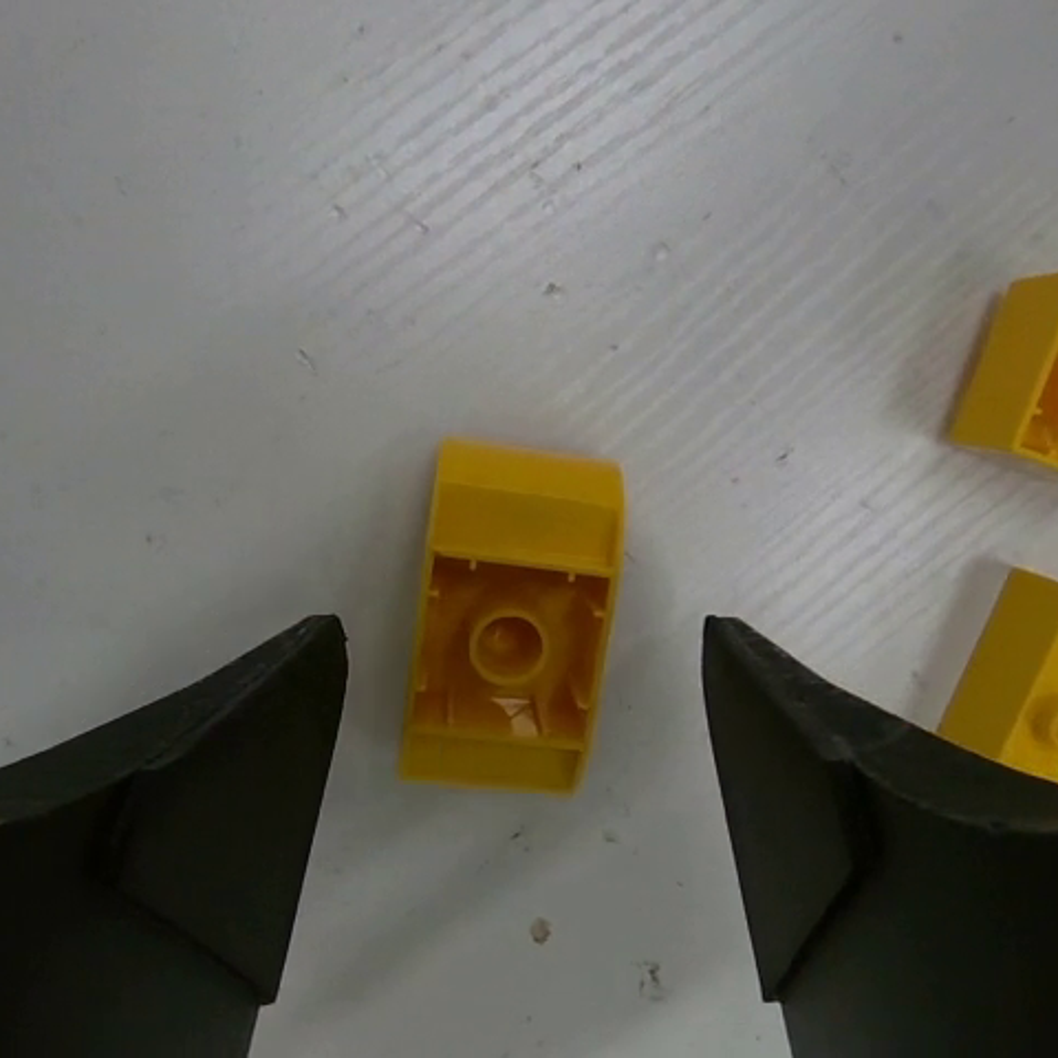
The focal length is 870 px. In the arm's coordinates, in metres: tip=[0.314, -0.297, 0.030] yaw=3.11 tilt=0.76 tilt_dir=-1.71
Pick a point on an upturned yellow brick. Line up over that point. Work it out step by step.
Upturned yellow brick: pixel (505, 644)
Spot straight below the gripper: (516, 635)
Error right in the image ≈ -0.002 m
Error up in the image ≈ -0.001 m
Image right, in the arm's axes = (cos(yaw), sin(yaw)) = (cos(3.11), sin(3.11)) = (-1.000, 0.032)
Image up, in the arm's axes = (-sin(yaw), cos(yaw)) = (-0.032, -1.000)
Move = error right * image right + error up * image up = -0.002 * (-1.000, 0.032) + (-0.001) * (-0.032, -1.000) = (0.002, 0.001) m
Goal = tip + move = (0.314, -0.297) + (0.002, 0.001) = (0.316, -0.296) m
Length of the move = sqrt(0.002^2 + 0.001^2) = 0.002 m
Lined up to begin with (within 0.02 m)? 0.002 < 0.02, so yes
